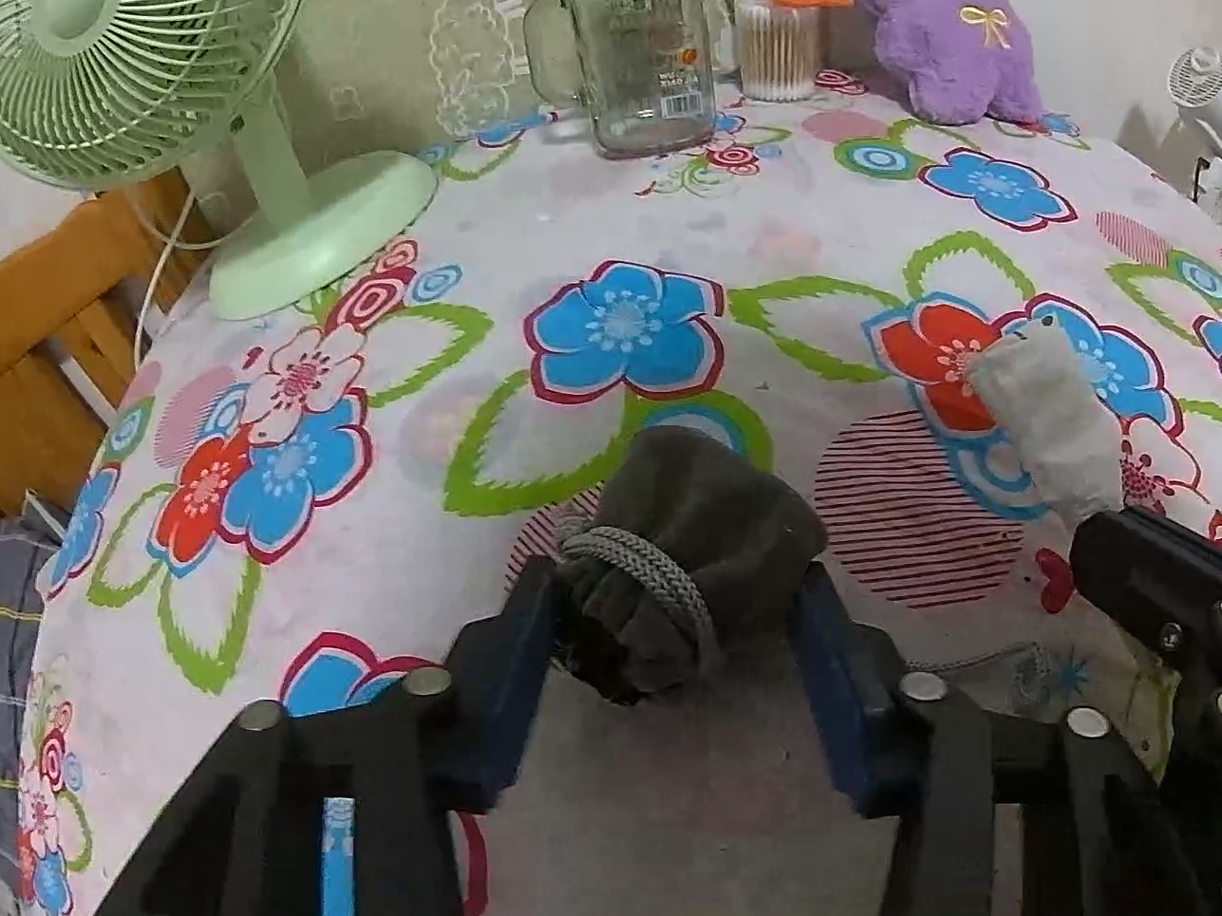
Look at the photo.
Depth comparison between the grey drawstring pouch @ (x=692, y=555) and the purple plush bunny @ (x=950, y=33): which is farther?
the purple plush bunny
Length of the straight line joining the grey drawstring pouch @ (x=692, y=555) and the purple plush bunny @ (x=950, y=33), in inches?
14.8 in
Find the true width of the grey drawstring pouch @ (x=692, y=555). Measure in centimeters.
5.7 cm
